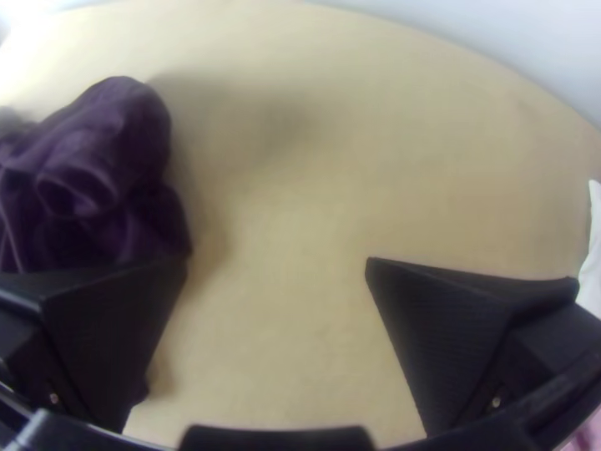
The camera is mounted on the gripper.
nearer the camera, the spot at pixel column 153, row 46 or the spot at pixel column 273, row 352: The spot at pixel column 273, row 352.
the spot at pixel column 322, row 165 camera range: 17.1 cm.
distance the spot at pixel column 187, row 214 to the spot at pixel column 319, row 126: 10.0 cm.
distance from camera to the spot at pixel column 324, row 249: 16.2 cm.
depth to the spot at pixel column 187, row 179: 17.2 cm.
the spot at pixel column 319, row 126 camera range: 17.5 cm.
